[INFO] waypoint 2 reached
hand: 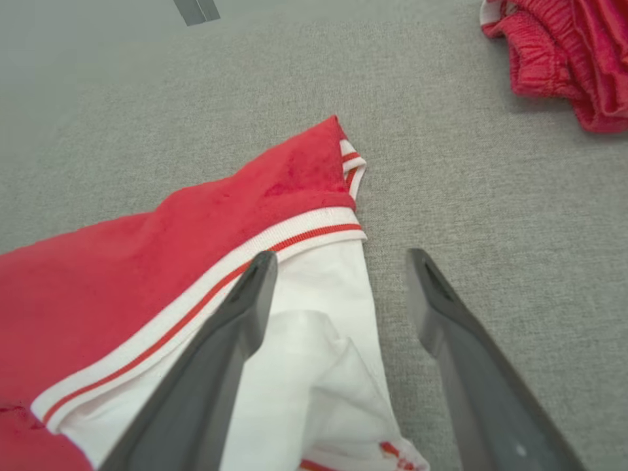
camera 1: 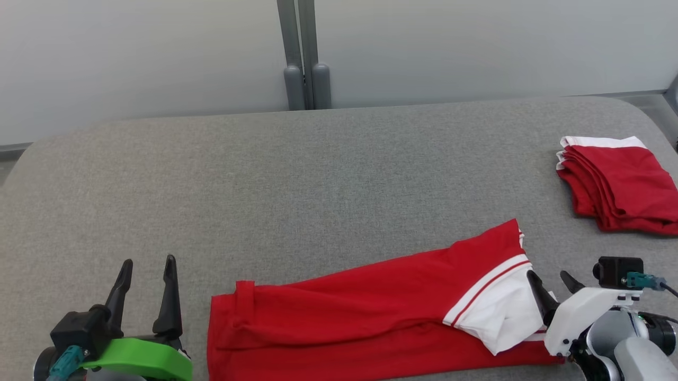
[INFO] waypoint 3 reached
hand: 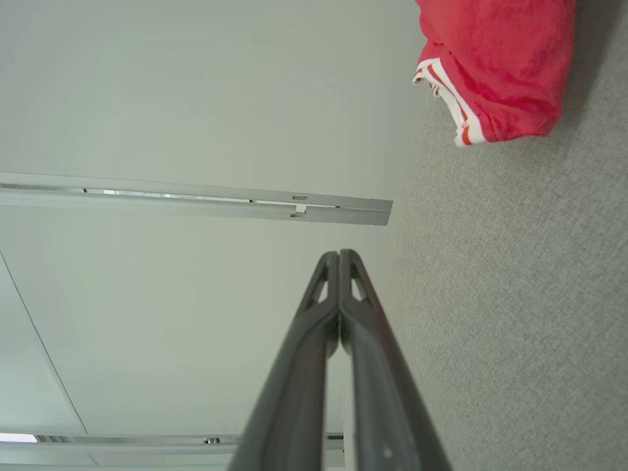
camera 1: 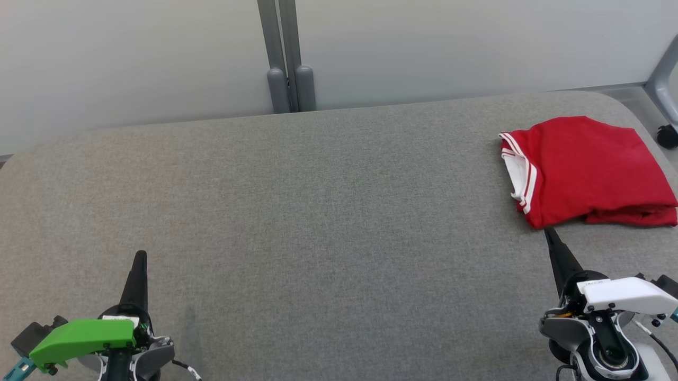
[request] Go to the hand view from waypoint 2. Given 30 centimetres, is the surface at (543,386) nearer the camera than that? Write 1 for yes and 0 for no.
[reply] 1
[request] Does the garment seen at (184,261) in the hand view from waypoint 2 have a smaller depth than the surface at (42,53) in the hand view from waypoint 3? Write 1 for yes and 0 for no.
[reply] 1
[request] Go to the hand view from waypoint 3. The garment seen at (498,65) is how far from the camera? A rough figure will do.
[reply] 15 centimetres
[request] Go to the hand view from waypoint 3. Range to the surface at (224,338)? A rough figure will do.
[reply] 105 centimetres
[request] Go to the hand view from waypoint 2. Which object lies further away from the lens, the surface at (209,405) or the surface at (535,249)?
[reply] the surface at (535,249)
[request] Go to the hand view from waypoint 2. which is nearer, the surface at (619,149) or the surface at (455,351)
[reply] the surface at (455,351)
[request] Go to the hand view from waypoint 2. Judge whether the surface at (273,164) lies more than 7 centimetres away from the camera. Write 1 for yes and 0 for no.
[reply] 1
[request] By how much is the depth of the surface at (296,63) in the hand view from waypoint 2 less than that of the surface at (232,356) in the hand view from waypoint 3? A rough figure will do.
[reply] 85 centimetres
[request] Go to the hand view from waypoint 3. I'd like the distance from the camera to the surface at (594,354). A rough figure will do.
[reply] 13 centimetres
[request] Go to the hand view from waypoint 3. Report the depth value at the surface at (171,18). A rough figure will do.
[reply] 61 centimetres
